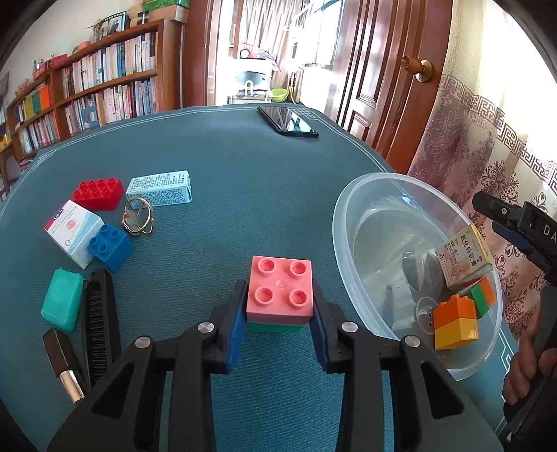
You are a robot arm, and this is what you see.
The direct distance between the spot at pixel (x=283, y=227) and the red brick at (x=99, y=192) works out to 20.1 cm.
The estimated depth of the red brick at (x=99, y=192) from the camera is 16.9 cm.
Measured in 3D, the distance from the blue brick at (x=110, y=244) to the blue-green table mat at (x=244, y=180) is 15.6 cm.
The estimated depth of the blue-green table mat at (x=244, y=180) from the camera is 23.4 cm.
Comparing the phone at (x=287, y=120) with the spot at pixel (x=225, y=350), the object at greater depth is the phone at (x=287, y=120).
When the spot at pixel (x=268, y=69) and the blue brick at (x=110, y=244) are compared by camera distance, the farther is the spot at pixel (x=268, y=69).
